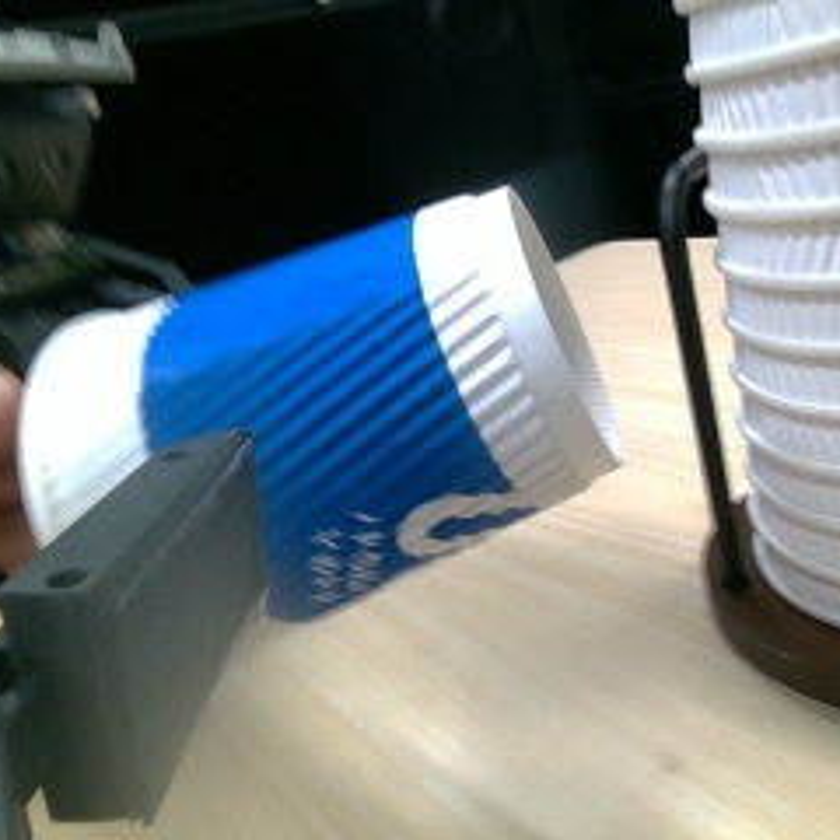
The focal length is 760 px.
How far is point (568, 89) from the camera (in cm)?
155.0
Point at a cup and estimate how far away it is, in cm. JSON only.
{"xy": [386, 351], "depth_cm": 11.7}
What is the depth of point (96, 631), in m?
0.06
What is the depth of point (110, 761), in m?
0.07
